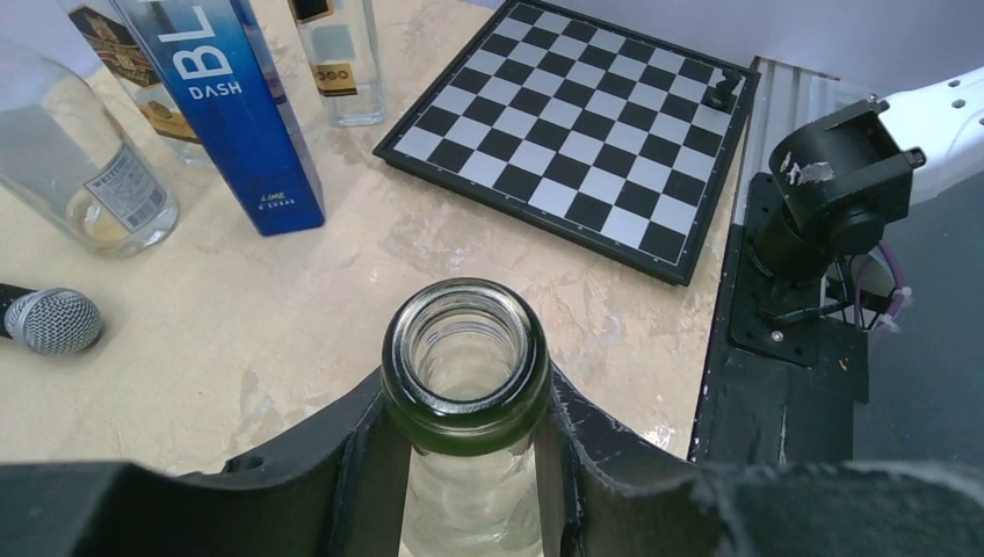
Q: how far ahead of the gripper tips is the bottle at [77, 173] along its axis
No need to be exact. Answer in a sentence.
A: Projected onto the approach axis, the distance from the fingertips to the bottle at [77, 173] comes to 22 cm.
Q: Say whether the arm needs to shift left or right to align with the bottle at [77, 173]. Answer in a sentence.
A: Relative to the end effector, the bottle at [77, 173] falls on the left.
